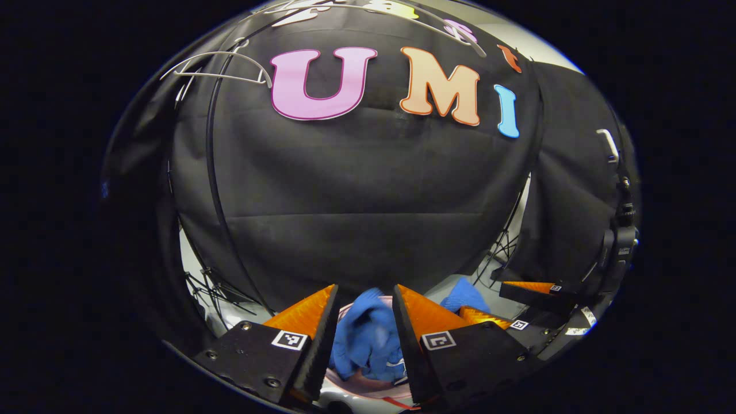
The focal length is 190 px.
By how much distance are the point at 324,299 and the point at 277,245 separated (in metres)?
0.522

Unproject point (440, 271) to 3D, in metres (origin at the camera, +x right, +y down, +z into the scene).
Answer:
(0.340, 0.327, 0.771)

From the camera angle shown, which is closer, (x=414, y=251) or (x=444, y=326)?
(x=444, y=326)

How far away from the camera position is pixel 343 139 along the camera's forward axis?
451 mm

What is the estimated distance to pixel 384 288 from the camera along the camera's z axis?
74.3 cm

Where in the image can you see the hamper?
(368, 388)

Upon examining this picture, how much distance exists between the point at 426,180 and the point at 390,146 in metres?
0.164

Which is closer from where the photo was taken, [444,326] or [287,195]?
[444,326]

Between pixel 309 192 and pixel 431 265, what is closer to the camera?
pixel 309 192

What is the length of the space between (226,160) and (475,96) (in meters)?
0.828

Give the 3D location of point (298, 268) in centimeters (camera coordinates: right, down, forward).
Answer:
(-25.4, 24.4, 61.0)

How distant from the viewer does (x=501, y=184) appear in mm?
615

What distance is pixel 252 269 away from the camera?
591mm

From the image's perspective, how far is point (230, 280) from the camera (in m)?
0.606

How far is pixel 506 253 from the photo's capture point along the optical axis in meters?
1.114

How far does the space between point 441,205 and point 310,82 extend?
0.595 meters

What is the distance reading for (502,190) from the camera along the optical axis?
631 mm

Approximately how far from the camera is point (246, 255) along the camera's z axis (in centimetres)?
55.6
